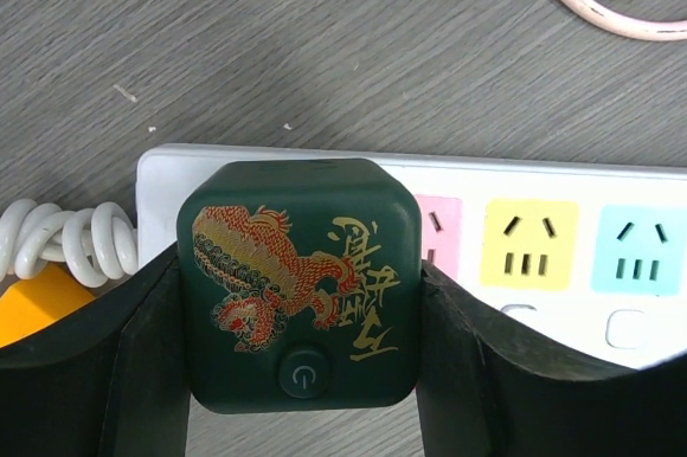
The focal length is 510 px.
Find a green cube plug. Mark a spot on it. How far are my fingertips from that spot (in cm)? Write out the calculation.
Where the fingertips would meet: at (310, 265), depth: about 14.9 cm
Green cube plug: at (299, 261), depth: about 11.1 cm
Forward = object depth - fingertip depth = 11.1 - 14.9 = -3.8 cm
Right of the fingertips: about -0.2 cm
Down from the fingertips: about -0.6 cm
Distance = sqrt(forward^2 + right^2 + down^2) = sqrt((-3.8)^2 + (-0.2)^2 + (-0.6)^2) = 3.9 cm
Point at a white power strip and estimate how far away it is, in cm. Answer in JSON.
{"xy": [636, 255], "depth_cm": 18.7}
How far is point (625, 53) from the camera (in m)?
0.204
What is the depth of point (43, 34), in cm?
20.5
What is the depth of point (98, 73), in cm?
20.7
